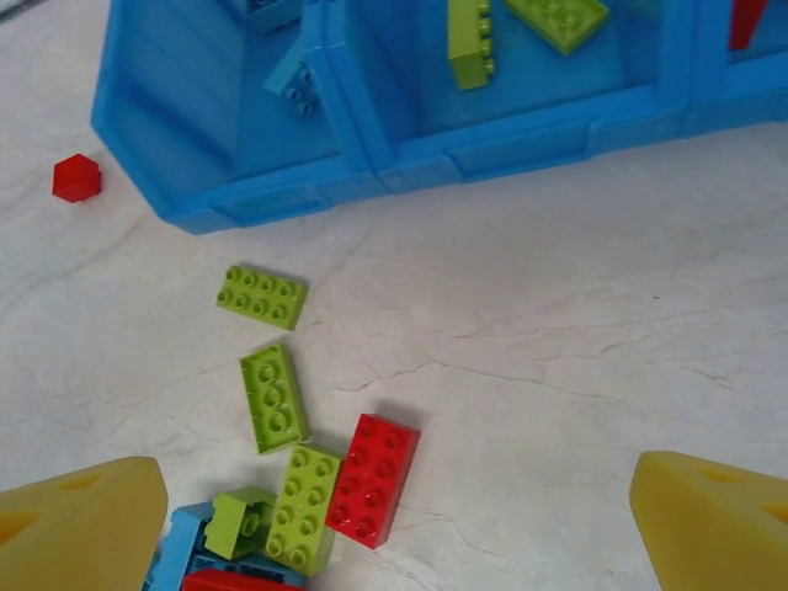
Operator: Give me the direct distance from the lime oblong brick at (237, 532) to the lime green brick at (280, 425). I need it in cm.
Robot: 6.3 centimeters
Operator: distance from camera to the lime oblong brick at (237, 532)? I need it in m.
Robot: 0.268 meters
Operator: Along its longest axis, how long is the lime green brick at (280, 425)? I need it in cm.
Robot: 6.3 centimeters
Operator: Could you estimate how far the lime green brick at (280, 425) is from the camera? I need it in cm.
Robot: 30.0 centimeters
